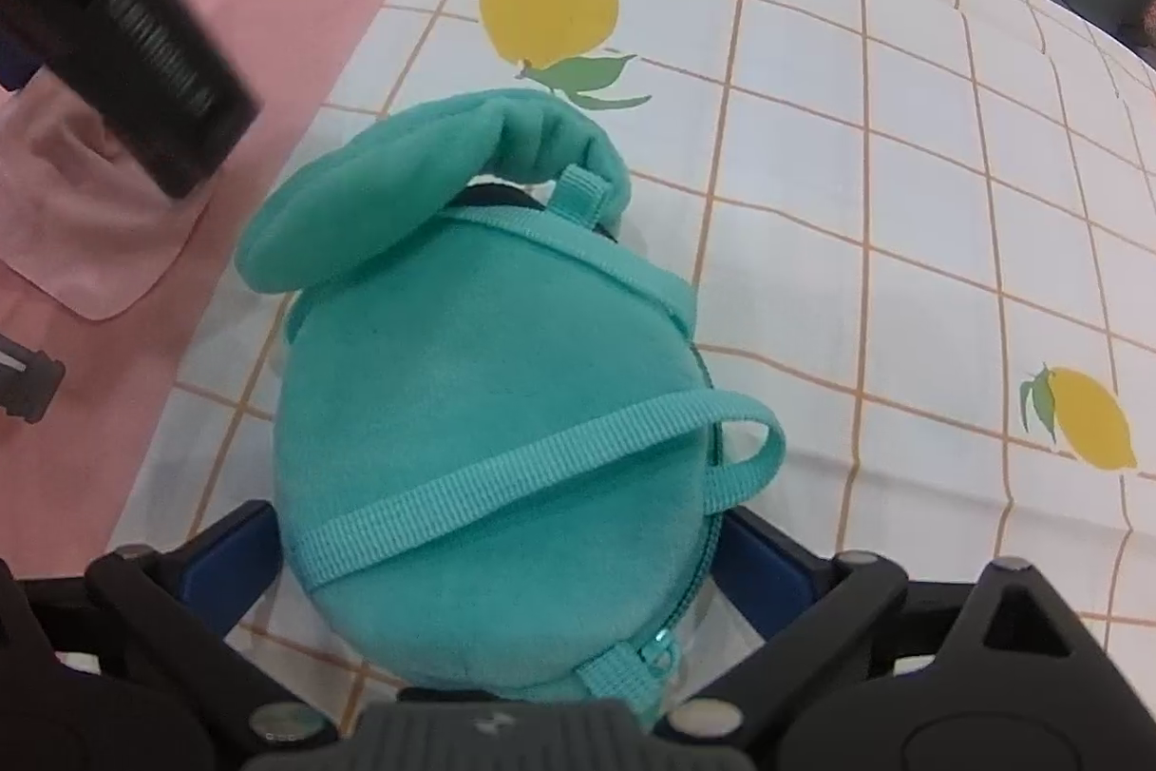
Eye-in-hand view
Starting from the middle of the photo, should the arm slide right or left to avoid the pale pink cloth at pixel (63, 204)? right
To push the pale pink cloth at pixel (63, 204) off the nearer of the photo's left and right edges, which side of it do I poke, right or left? right
